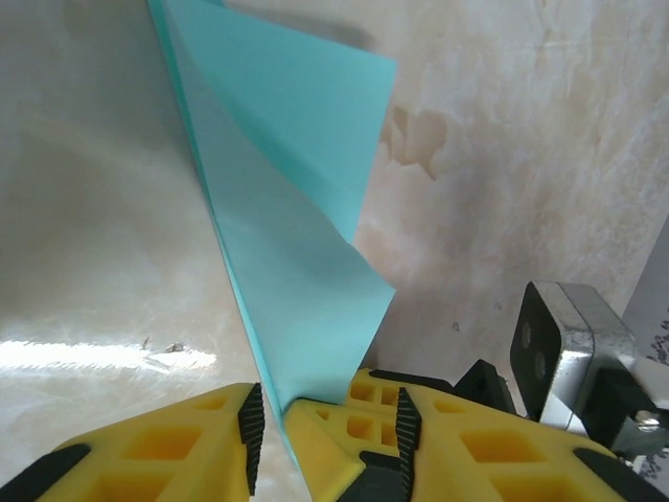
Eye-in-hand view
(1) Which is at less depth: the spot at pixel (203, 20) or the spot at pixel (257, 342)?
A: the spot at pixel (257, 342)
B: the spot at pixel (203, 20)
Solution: B
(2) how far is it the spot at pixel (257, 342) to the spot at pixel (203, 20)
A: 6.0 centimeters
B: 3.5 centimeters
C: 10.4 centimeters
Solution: C
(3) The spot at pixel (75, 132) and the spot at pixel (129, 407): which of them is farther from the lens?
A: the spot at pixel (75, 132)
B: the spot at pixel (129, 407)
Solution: B
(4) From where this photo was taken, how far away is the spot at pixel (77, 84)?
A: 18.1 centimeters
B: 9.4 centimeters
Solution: B
